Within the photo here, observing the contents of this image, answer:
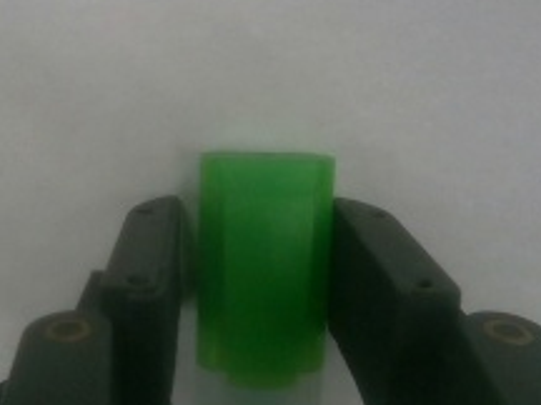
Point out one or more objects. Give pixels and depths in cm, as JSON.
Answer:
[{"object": "green-capped marker", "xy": [264, 278], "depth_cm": 8.4}]

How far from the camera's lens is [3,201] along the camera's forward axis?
0.339 ft

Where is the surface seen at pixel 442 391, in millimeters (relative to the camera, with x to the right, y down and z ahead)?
(22, 25, 73)

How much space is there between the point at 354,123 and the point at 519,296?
50 millimetres

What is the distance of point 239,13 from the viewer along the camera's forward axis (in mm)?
102

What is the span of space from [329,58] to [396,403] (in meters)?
0.062

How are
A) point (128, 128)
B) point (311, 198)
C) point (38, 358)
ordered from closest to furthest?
point (38, 358)
point (311, 198)
point (128, 128)

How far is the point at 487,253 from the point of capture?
0.377 feet

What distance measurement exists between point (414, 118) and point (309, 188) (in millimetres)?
36

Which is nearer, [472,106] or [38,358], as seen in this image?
[38,358]

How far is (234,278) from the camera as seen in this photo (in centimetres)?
8.3

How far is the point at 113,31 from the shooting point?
0.100 metres

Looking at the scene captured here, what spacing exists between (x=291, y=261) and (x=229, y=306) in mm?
12

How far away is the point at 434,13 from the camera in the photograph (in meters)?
0.106

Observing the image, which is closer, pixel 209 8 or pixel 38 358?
pixel 38 358

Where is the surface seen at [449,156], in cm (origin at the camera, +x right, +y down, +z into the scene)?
(3.4, -0.9, 11.0)

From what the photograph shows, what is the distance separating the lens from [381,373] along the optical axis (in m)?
0.075

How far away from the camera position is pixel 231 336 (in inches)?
3.35
